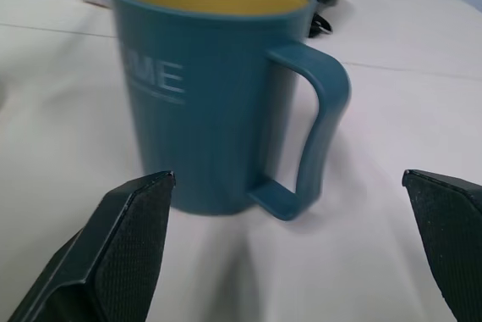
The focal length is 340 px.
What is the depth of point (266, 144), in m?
0.147
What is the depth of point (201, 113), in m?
0.129
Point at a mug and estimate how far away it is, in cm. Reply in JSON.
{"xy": [214, 52], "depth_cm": 11.3}
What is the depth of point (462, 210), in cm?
7.4
